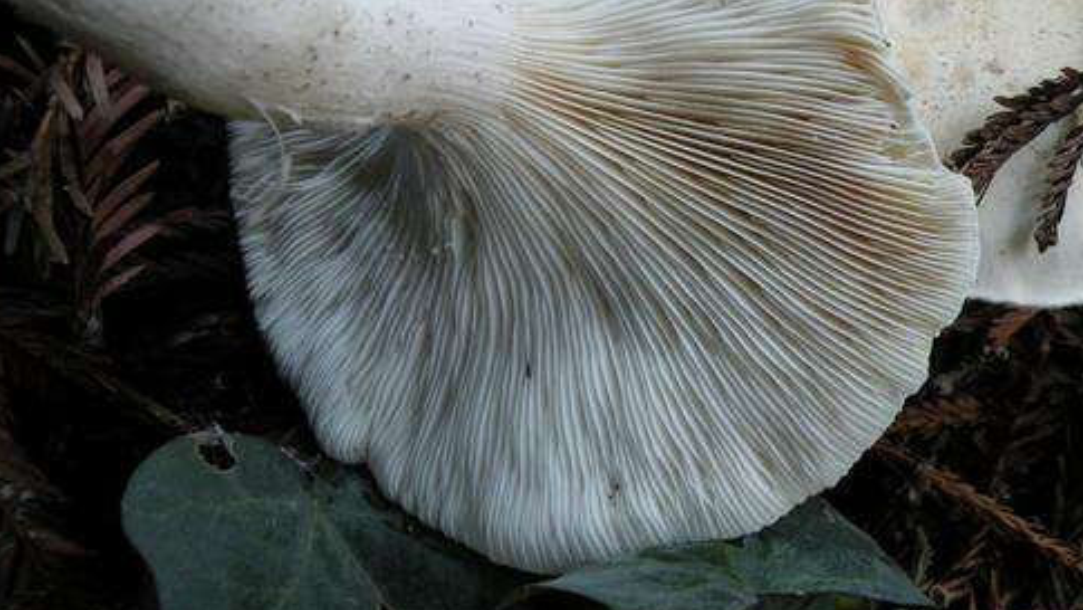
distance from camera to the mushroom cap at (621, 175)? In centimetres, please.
21.4
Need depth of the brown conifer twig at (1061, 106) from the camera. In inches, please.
9.1
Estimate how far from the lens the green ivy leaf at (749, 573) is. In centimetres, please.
21.7
